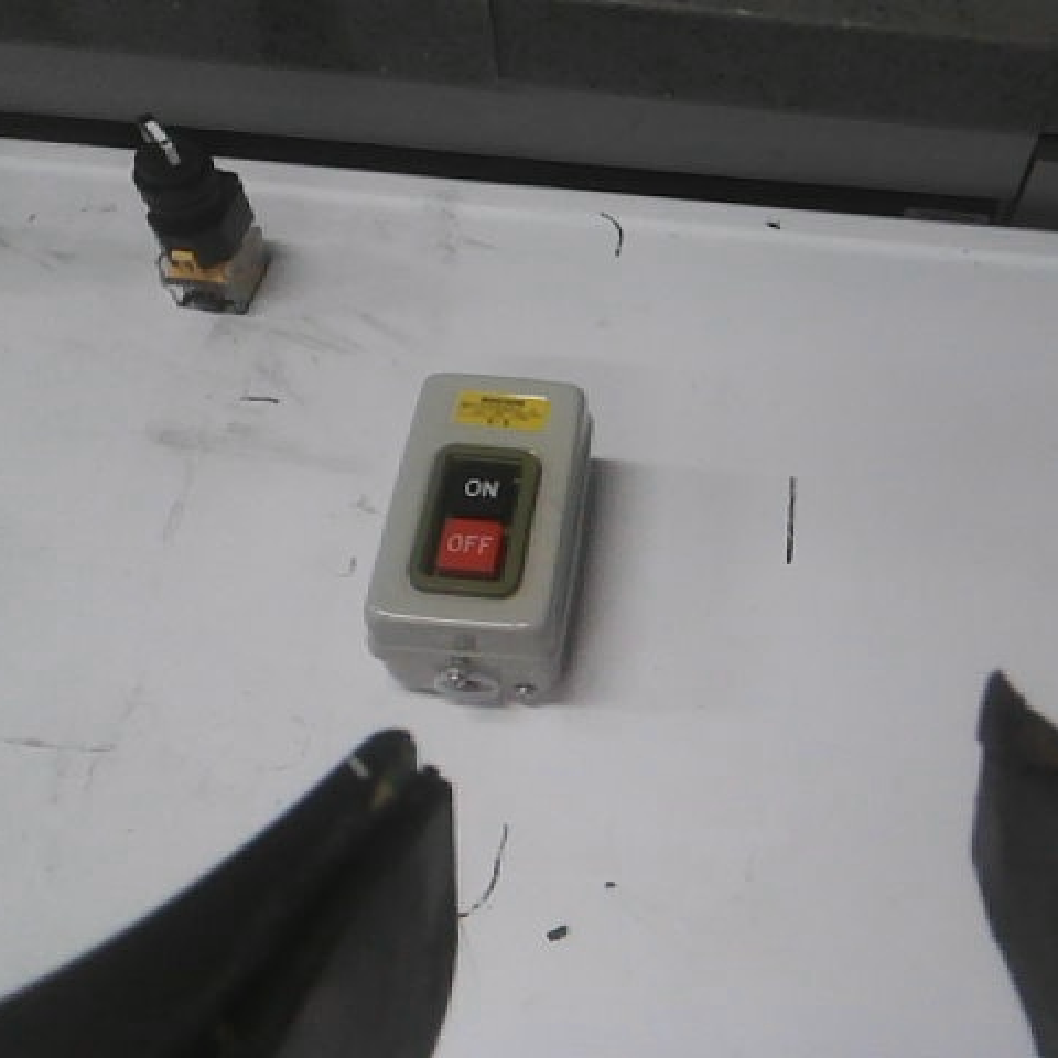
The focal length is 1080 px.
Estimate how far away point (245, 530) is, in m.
0.38
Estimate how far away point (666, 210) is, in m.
0.48
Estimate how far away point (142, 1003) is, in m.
0.07
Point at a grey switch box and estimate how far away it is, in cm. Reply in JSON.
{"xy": [468, 605], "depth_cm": 31.5}
